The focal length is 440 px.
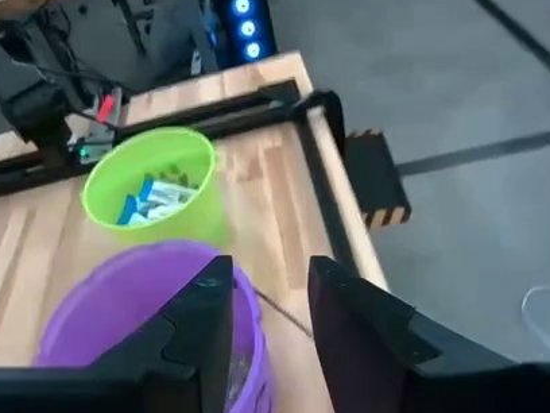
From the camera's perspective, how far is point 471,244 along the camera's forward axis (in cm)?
143.2

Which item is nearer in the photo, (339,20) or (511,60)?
(511,60)

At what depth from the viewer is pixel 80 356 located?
1.139 feet

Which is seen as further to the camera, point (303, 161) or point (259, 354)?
point (303, 161)

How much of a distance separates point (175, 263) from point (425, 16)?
97.04 inches

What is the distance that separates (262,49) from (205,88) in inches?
62.51

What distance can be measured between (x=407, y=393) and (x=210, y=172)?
0.389 m

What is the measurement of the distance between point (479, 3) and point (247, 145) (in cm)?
230.4

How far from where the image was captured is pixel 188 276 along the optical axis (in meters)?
0.379

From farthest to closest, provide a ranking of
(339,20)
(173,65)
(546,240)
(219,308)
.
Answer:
(339,20)
(173,65)
(546,240)
(219,308)

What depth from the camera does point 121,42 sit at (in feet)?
8.974

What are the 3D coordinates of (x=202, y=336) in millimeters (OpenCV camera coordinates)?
(-11, 19, 65)

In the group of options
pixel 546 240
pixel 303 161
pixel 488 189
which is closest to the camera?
pixel 303 161

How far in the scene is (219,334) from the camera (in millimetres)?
72

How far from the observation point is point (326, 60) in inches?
90.96

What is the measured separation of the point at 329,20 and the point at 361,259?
2.425 m

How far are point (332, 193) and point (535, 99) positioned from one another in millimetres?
1667

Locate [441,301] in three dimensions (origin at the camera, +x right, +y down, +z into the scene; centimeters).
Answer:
(48.3, 27.7, 131.9)

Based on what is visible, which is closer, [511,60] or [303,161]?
[303,161]

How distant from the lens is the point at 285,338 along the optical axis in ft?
1.406

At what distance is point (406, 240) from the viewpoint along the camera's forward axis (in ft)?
4.870

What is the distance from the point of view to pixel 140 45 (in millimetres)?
2648

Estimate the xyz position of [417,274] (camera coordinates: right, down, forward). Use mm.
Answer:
(436, 210, 1393)
